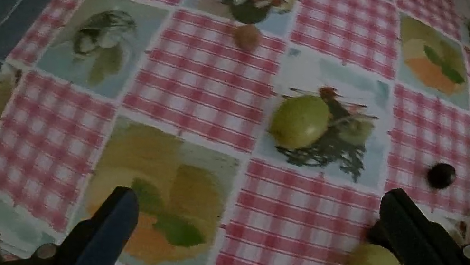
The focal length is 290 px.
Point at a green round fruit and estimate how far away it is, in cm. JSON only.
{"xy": [300, 119], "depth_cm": 22.0}
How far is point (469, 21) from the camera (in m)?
0.375
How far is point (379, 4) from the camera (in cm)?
33.7
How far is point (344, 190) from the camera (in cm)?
23.4
